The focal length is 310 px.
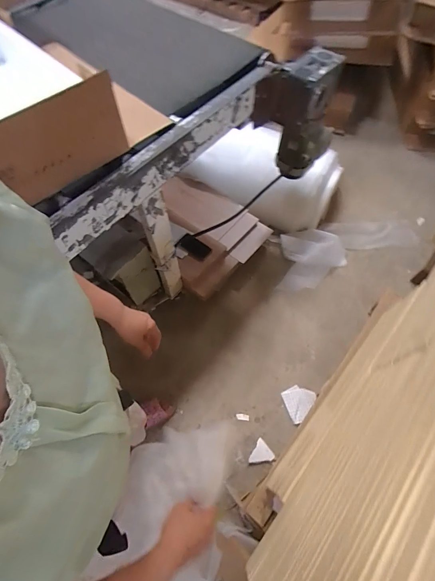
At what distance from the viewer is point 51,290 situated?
0.272 m

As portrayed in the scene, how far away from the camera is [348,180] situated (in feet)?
5.868

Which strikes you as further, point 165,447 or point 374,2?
point 374,2

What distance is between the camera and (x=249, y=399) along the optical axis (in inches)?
50.71

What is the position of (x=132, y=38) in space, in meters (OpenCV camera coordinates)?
(-0.332, -0.981, 1.213)

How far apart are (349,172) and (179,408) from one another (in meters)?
1.575

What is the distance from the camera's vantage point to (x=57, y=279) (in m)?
0.282

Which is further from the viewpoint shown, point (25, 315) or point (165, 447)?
point (165, 447)

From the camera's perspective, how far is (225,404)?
126.9 cm

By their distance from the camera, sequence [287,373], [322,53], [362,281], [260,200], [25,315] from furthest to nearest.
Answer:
1. [260,200]
2. [362,281]
3. [287,373]
4. [322,53]
5. [25,315]

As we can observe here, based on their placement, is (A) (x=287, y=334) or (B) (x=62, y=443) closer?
(B) (x=62, y=443)

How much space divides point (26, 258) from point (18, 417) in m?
0.125

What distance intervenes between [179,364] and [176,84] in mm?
1140

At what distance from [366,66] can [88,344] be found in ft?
7.516

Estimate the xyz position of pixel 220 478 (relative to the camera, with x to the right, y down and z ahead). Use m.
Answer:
(0.004, 0.308, 0.509)

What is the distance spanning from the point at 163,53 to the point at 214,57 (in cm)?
20.0

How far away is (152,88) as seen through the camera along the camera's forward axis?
1.250 m

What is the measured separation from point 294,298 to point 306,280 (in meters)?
0.114

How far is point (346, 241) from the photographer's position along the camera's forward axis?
5.460ft

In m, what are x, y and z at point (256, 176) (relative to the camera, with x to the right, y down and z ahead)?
(0.209, -0.605, 1.651)

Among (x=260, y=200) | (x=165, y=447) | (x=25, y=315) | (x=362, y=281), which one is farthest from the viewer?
(x=260, y=200)

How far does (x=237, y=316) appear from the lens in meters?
1.490

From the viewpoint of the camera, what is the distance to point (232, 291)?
154.1 cm
